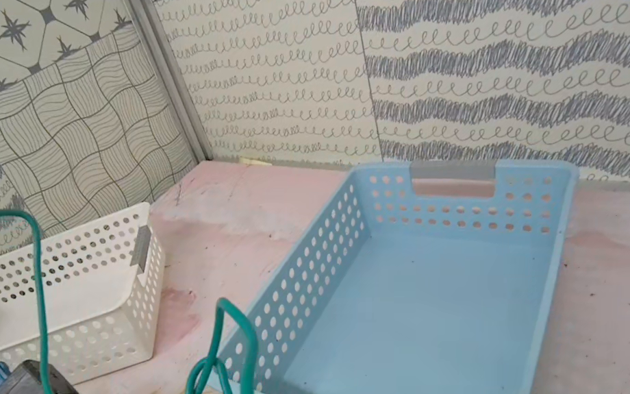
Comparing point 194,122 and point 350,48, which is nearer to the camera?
point 350,48

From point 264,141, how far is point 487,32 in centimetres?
39.3

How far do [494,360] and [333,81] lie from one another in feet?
1.395

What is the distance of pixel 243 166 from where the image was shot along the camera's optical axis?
81.7cm

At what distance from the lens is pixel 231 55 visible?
75.9 centimetres

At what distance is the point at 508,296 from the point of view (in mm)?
426

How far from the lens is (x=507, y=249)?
1.555 feet

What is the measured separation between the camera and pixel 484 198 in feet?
1.539

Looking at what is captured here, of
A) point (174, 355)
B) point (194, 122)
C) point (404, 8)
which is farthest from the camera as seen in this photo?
point (194, 122)

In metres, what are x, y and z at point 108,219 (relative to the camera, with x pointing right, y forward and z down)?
(-0.282, 0.595, 0.028)

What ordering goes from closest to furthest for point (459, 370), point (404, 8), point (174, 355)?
1. point (459, 370)
2. point (174, 355)
3. point (404, 8)

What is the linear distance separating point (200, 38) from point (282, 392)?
1.899 ft

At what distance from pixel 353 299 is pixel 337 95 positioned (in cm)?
31.8

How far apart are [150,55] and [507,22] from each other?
22.91 inches

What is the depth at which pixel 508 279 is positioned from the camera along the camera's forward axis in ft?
1.451

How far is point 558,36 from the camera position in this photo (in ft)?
1.680

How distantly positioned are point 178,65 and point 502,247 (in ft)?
2.036

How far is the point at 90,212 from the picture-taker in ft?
2.443

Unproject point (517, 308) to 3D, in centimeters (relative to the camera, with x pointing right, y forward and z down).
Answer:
(17.1, 41.3, 9.1)

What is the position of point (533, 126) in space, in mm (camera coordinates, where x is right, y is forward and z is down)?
(239, 567, -69)

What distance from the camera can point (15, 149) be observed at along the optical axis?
644 mm

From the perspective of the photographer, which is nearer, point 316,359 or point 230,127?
point 316,359

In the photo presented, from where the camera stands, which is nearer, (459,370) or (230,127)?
(459,370)
